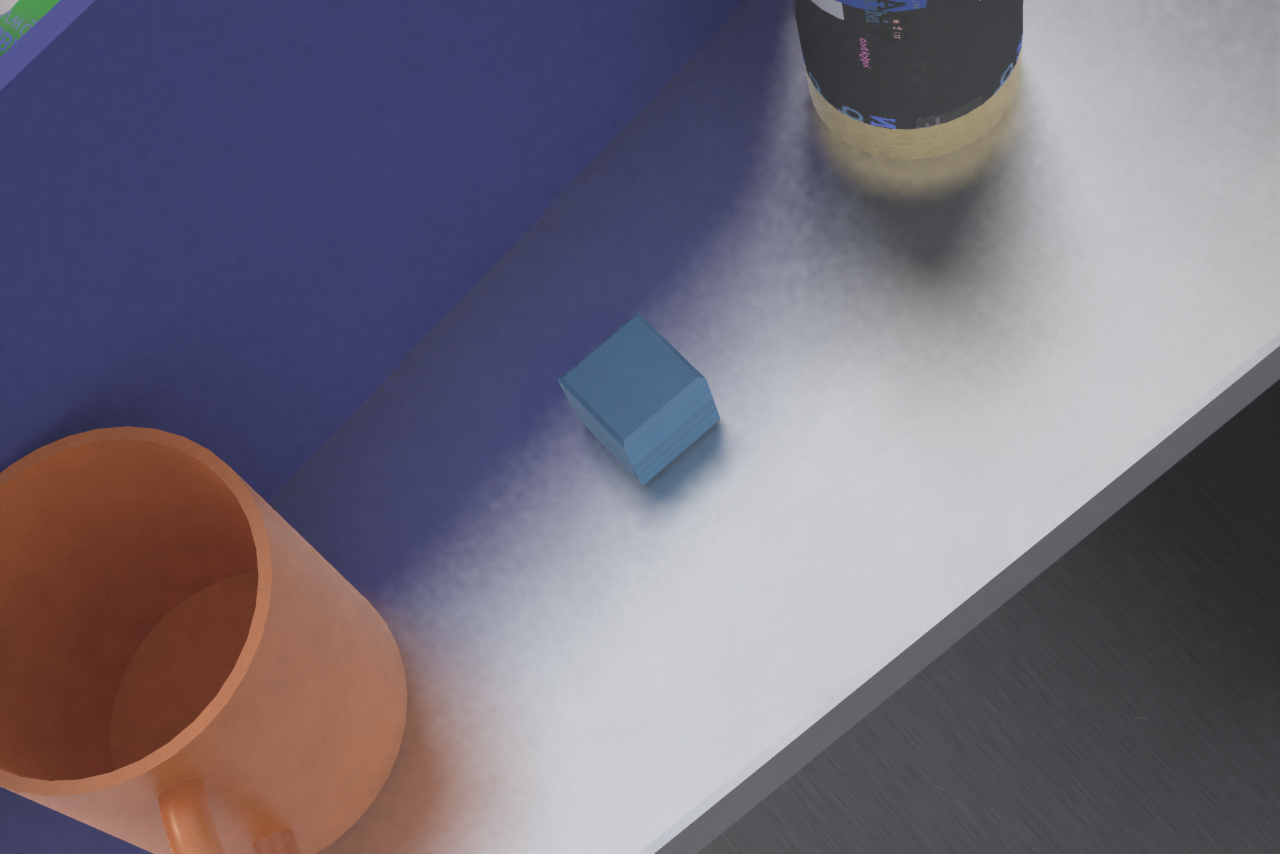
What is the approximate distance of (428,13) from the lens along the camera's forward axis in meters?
0.413

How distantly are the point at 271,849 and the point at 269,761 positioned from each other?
37mm

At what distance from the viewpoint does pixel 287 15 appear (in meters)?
0.378

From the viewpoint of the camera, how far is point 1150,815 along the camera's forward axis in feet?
3.643

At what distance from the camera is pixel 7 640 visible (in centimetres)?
41.1

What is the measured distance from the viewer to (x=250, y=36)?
37.3 cm

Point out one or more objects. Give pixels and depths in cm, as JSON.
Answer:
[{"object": "cube", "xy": [640, 398], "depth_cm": 44.1}]

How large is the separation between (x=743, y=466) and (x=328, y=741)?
12.7 centimetres

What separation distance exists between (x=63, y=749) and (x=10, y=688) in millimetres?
25

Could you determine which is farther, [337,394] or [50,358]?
[337,394]

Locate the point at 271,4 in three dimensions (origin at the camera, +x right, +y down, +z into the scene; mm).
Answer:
(-77, -89, 372)

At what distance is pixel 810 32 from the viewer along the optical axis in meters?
0.456

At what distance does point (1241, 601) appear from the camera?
1.154 m

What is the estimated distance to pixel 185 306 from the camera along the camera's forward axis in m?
0.407

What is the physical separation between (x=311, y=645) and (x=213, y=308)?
3.36 inches

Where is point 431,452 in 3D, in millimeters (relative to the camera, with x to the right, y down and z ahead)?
(-56, 7, 477)

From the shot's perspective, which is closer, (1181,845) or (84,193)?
(84,193)

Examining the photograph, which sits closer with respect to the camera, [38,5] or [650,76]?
[38,5]
